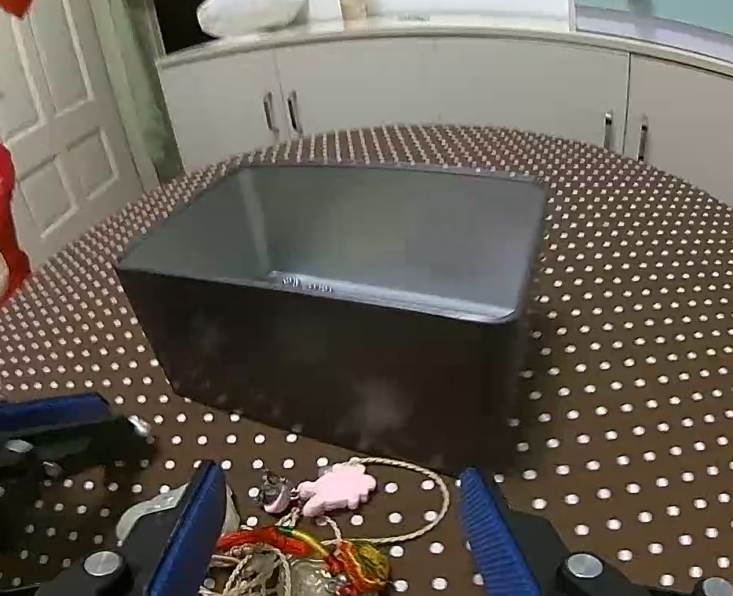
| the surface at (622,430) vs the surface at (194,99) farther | the surface at (194,99) |
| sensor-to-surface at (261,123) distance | 112.5 cm |
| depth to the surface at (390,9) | 125.8 cm |
